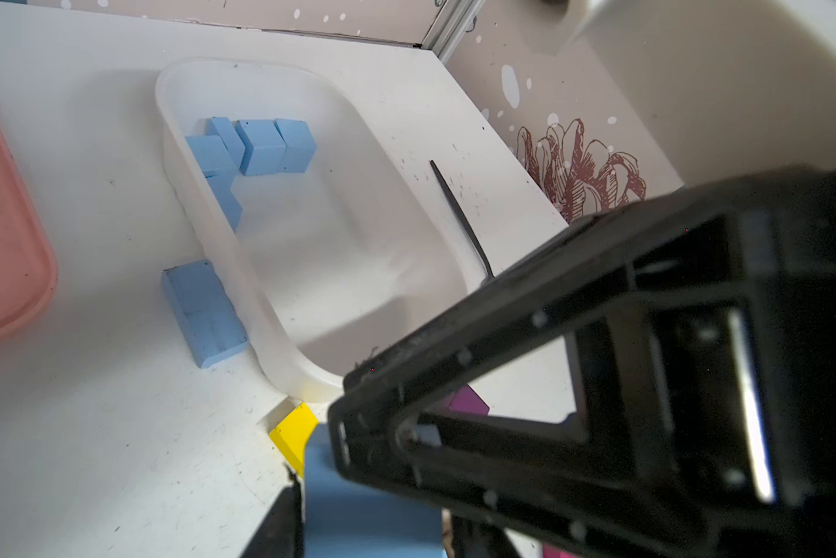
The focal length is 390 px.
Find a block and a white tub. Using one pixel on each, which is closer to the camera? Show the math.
Block: pixel (209, 322), depth: about 24.0 cm
White tub: pixel (338, 271), depth: about 32.5 cm
Comparison: 24.0 < 32.5
Closer to the camera: block
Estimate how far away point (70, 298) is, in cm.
22.1
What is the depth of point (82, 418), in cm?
19.8
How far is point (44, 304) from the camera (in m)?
0.206
